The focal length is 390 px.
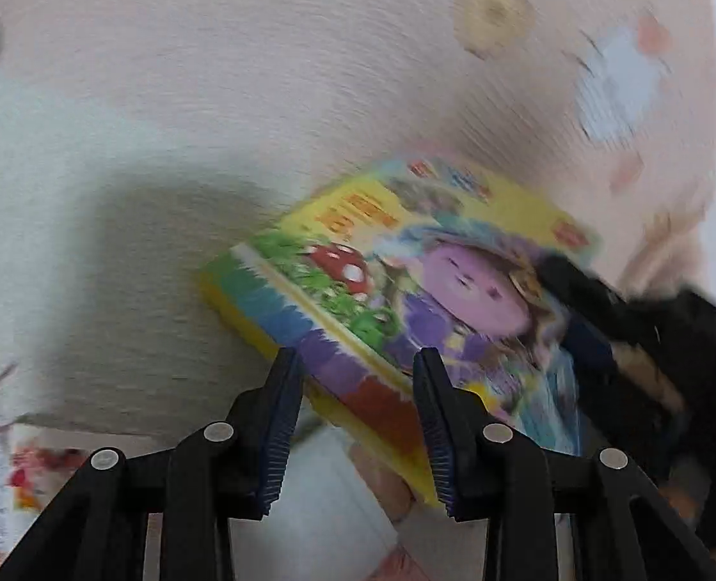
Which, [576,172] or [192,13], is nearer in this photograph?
[192,13]

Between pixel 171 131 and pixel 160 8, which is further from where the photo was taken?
pixel 171 131

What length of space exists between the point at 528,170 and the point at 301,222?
0.806ft

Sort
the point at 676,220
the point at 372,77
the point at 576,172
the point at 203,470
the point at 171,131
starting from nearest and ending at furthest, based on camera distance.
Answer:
the point at 203,470 → the point at 171,131 → the point at 372,77 → the point at 576,172 → the point at 676,220

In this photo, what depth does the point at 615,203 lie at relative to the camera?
41.0 cm

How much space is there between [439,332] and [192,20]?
15.6cm

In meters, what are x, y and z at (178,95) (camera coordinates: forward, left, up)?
(0.134, 0.074, 0.078)

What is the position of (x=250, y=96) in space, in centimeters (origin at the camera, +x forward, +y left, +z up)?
(15.4, 4.8, 8.5)

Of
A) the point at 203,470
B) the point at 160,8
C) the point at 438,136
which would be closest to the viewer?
the point at 203,470

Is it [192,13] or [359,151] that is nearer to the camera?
[192,13]

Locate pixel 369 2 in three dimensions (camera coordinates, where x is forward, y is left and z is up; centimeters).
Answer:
(14.5, -0.5, 13.1)

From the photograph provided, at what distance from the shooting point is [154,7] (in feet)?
0.336

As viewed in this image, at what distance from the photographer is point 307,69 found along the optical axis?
6.26 inches

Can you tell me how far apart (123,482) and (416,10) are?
219 millimetres

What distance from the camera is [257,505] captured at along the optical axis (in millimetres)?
71

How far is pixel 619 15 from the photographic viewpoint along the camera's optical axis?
21.1 cm

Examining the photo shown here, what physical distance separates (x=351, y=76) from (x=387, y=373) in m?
0.140

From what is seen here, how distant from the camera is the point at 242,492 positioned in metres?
0.070

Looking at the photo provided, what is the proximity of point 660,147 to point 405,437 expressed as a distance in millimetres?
498

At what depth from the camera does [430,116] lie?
223 millimetres

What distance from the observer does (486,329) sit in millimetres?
156

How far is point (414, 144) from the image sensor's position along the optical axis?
9.12 inches

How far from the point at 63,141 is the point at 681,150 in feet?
2.052
